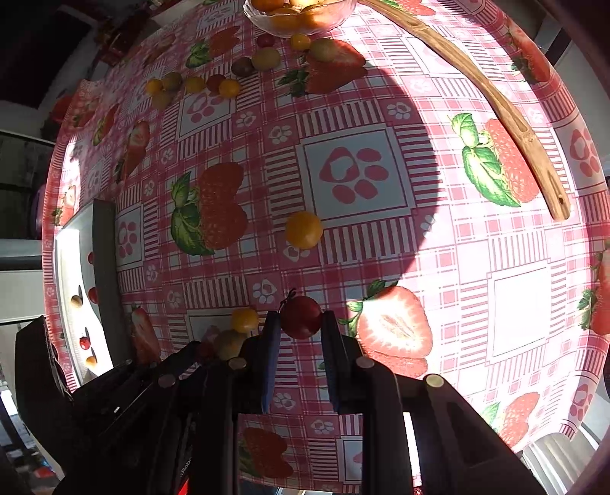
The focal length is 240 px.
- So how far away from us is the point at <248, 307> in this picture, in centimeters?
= 17.5
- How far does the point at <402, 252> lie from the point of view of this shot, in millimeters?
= 145
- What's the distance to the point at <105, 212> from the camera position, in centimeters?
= 21.4
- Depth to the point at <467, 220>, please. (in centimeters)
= 13.1
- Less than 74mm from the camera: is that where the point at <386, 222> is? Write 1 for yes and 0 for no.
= 0
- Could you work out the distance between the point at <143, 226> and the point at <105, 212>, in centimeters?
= 7.9
